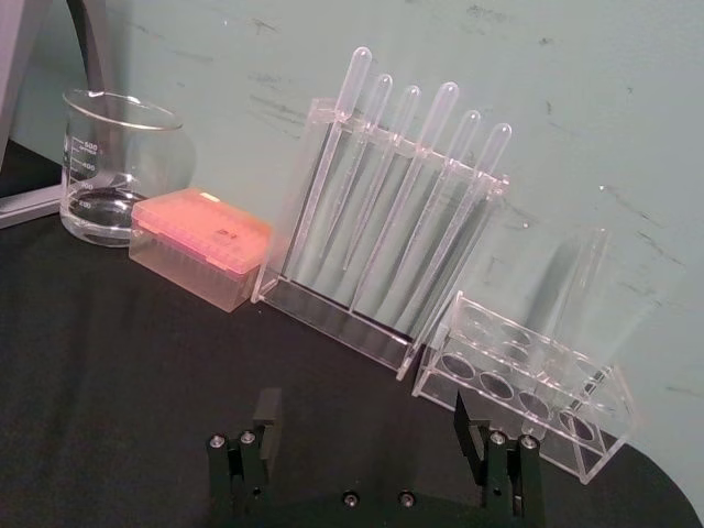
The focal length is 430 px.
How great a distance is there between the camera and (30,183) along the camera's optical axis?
435 millimetres

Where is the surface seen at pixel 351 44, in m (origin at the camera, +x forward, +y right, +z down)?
(0.357, 0.002, -0.182)

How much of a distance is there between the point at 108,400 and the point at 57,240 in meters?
0.186

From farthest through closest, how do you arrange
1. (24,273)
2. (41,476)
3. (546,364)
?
(546,364) → (24,273) → (41,476)

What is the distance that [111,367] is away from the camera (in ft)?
0.915

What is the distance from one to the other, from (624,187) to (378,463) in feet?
0.914

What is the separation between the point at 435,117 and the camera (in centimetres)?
34.7

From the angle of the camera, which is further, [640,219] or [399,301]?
[399,301]

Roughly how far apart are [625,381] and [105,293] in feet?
1.485

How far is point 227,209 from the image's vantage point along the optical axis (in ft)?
1.370

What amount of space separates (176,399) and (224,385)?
0.112 feet

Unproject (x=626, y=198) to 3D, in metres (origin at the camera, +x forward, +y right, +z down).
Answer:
(0.337, 0.218, -0.052)

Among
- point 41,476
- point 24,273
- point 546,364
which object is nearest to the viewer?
point 41,476

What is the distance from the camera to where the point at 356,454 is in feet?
0.946

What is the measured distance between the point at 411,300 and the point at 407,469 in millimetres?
164

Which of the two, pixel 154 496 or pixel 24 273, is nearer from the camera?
pixel 154 496

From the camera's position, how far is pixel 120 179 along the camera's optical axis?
360 millimetres

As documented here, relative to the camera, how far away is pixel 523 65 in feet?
1.069

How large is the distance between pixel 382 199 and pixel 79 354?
0.857 ft

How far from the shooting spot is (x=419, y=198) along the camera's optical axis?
0.380 meters

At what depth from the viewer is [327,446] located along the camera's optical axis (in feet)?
0.938

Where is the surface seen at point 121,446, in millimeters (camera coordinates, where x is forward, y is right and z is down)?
(237, -126, 101)

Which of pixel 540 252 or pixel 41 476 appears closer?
pixel 41 476
